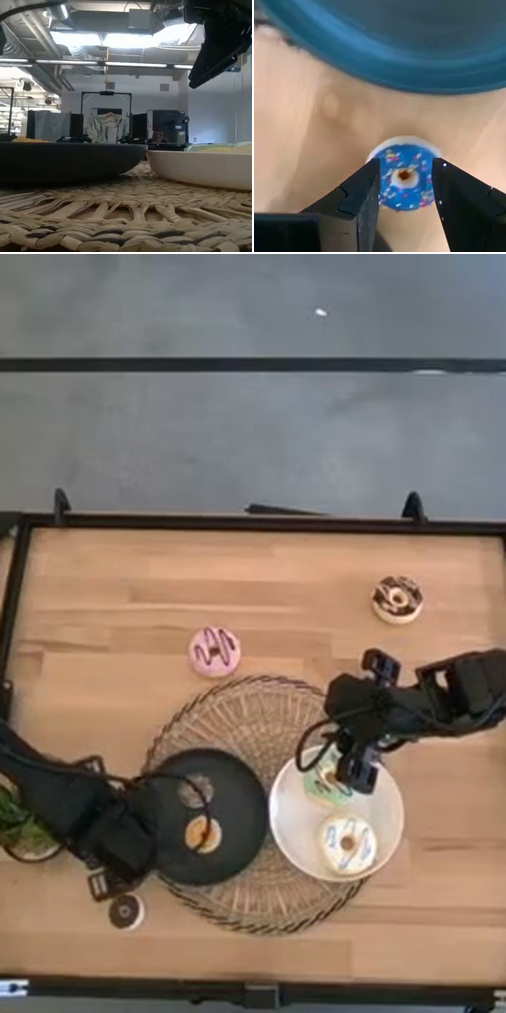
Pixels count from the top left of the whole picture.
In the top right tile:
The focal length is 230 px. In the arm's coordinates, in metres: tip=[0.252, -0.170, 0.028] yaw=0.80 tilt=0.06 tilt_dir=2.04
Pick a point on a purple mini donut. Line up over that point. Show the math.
Purple mini donut: at (402, 175)
Going straight down, the gripper lands at: (395, 149)
Offset right in the picture ≈ 0.005 m
Offset up in the picture ≈ -0.018 m
Picture right, in the arm's axes = (cos(yaw), sin(yaw)) = (cos(0.80), sin(0.80)) = (0.697, 0.717)
Picture up, in the arm's axes = (-sin(yaw), cos(yaw)) = (-0.717, 0.697)
Move = offset right × picture right + offset up × picture up = 0.005 × (0.697, 0.717) + (-0.018) × (-0.717, 0.697) = (0.016, -0.009) m
Target = tip + move = (0.252, -0.170) + (0.016, -0.009) = (0.268, -0.179) m
Distance to move = √(0.016² + (-0.009)²) = 0.018 m
Lined up to begin with (within 0.02 m)? 0.018 < 0.02, so yes
